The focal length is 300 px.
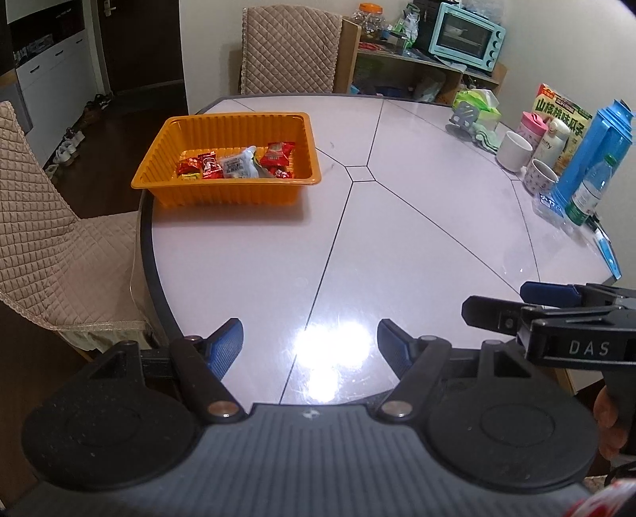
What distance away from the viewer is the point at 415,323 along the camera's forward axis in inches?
14.00

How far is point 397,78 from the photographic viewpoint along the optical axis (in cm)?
148.7

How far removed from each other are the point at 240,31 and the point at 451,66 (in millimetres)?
1055

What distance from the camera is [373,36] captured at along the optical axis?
1.130 metres

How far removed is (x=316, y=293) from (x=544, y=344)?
29.1 cm

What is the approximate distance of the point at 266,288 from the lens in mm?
367

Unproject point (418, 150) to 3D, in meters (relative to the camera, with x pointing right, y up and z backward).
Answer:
(0.247, 0.229, -0.617)

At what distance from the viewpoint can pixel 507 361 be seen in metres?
0.075

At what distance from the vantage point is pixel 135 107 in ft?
7.026

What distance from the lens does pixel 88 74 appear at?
187.1cm

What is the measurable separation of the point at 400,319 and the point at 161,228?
14.30 inches

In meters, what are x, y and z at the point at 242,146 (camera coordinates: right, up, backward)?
(-0.132, 0.204, -0.540)

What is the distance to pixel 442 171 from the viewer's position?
578 mm

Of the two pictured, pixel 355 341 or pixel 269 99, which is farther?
pixel 269 99

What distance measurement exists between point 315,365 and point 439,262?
245 millimetres

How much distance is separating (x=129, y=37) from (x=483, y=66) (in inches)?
118.80

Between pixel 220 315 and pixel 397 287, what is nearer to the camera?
pixel 220 315

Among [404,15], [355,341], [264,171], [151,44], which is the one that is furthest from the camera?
[151,44]

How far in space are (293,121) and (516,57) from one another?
1.454m

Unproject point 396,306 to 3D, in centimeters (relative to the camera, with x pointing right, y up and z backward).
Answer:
(11.1, -7.1, -36.8)

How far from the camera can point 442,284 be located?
1.304 feet

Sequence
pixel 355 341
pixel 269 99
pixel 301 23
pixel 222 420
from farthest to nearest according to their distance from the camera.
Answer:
pixel 301 23
pixel 269 99
pixel 355 341
pixel 222 420

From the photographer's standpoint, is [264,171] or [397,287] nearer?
[397,287]
